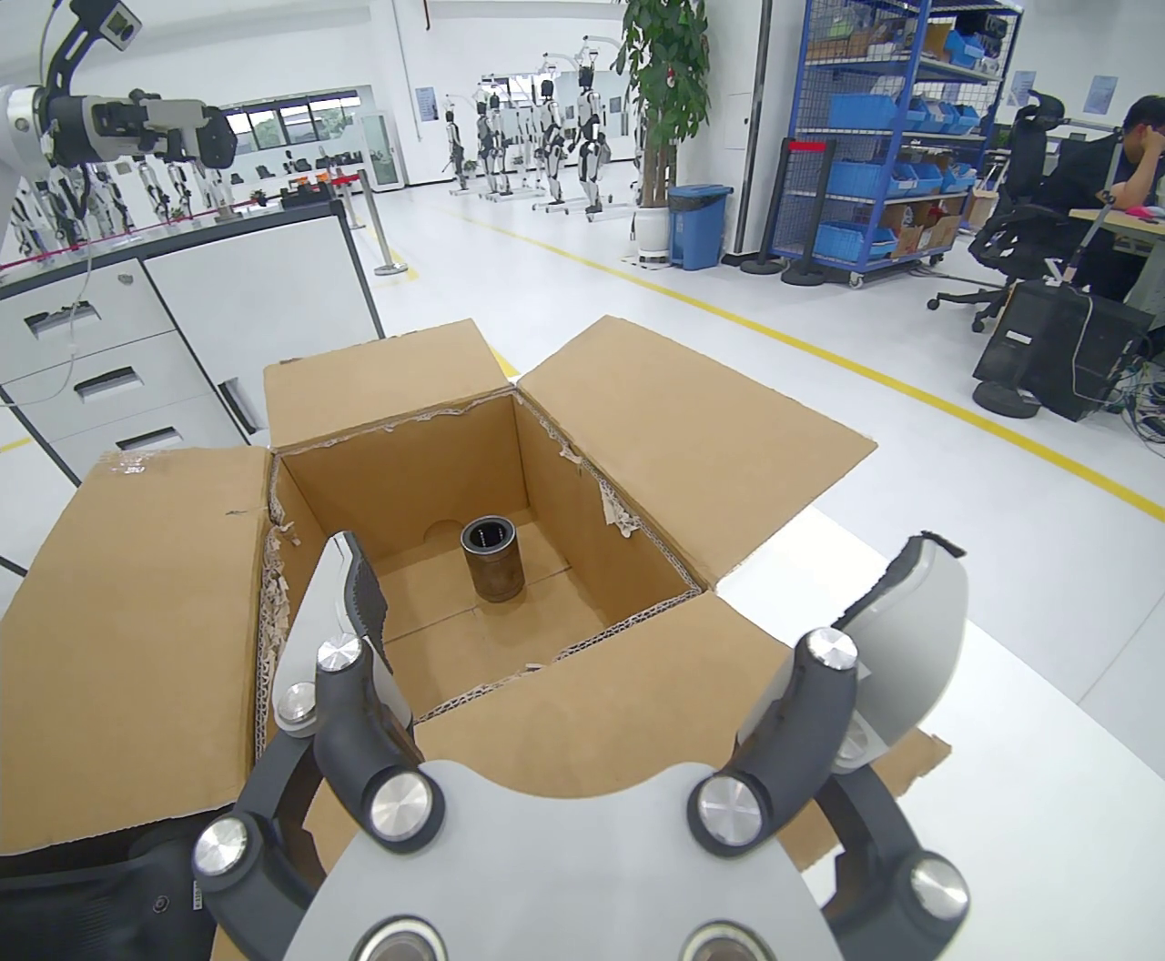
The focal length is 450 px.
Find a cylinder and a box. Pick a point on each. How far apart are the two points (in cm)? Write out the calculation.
Cylinder: pixel (491, 539), depth ≈ 43.5 cm
Box: pixel (641, 469), depth ≈ 30.8 cm
Gap in the image plane ≈ 14.3 cm
Depth gap = 43.5 − 30.8 = 12.7 cm
Total distance = √(gap in the image plane² + depth gap²) = √(14.3² + 12.7²) = 19.1 cm
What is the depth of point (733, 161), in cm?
268.1
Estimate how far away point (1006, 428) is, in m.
1.659
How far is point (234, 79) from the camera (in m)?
3.737
